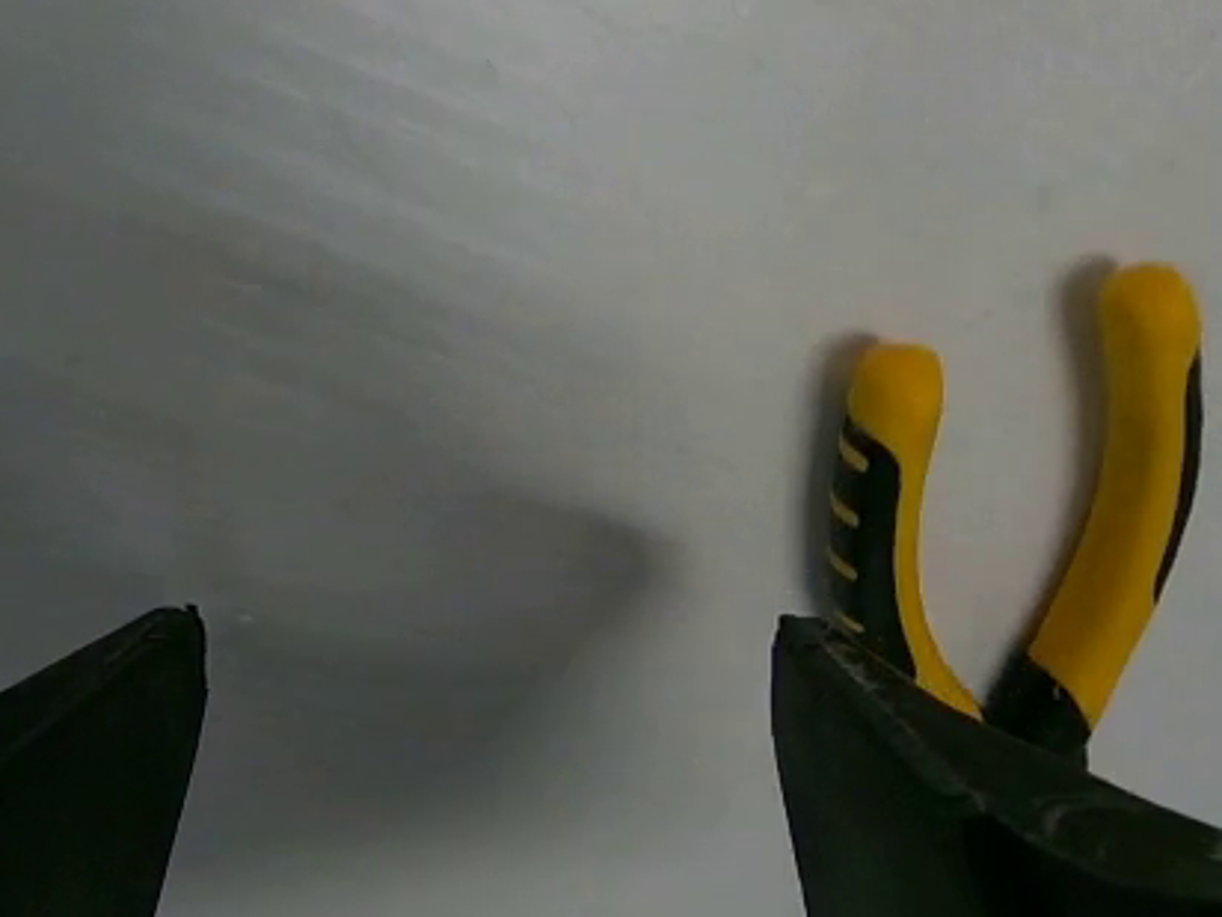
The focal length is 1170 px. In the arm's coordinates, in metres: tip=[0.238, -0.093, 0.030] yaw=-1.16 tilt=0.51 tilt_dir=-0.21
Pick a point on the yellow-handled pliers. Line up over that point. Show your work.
Yellow-handled pliers: pixel (1051, 698)
Spot straight below the gripper: (448, 575)
Error right in the image ≈ 0.101 m
Error up in the image ≈ -0.036 m
Image right, in the arm's axes = (cos(yaw), sin(yaw)) = (cos(-1.16), sin(-1.16)) = (0.399, -0.917)
Image up, in the arm's axes = (-sin(yaw), cos(yaw)) = (0.917, 0.399)
Move = error right × image right + error up × image up = 0.101 × (0.399, -0.917) + (-0.036) × (0.917, 0.399) = (0.007, -0.107) m
New position = tip + move = (0.238, -0.093) + (0.007, -0.107) = (0.245, -0.200) m
Length of the move = √(0.007² + (-0.107)²) = 0.107 m
Lined up already (within 0.02 m)? 0.107 ≥ 0.02, so no
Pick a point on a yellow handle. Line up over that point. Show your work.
Yellow handle: pixel (891, 416)
Spot straight below the gripper: (448, 575)
Error right in the image ≈ 0.059 m
Error up in the image ≈ 0.021 m
Image right, in the arm's axes = (cos(yaw), sin(yaw)) = (cos(-1.16), sin(-1.16)) = (0.399, -0.917)
Image up, in the arm's axes = (-sin(yaw), cos(yaw)) = (0.917, 0.399)
Move = error right × image right + error up × image up = 0.059 × (0.399, -0.917) + 0.021 × (0.917, 0.399) = (0.043, -0.046) m
New position = tip + move = (0.238, -0.093) + (0.043, -0.046) = (0.281, -0.139) m
Length of the move = √(0.043² + (-0.046)²) = 0.063 m
Lined up already (within 0.02 m)? 0.063 ≥ 0.02, so no
